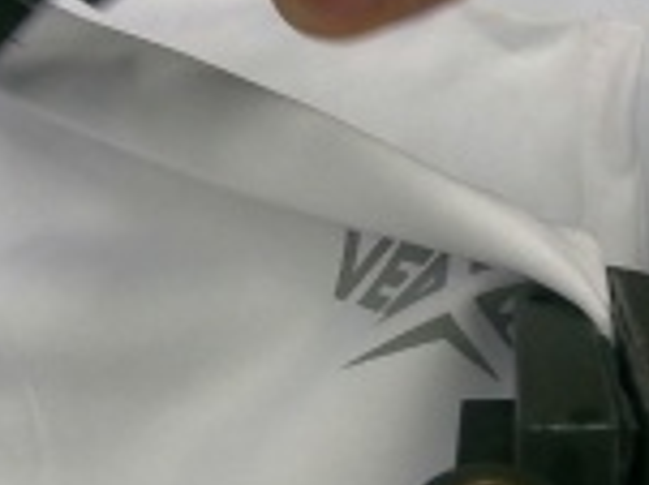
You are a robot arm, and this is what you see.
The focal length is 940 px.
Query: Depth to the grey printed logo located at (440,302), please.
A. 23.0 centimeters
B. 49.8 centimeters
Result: A
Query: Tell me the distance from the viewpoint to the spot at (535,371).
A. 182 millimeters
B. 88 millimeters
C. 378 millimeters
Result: B
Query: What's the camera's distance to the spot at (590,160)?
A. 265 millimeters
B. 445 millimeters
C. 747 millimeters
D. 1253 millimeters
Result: A
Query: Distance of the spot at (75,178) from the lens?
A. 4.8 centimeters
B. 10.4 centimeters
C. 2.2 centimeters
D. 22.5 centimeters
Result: D
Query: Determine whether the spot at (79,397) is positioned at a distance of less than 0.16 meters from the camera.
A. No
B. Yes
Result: A
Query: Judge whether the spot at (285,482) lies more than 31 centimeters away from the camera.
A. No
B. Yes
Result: A
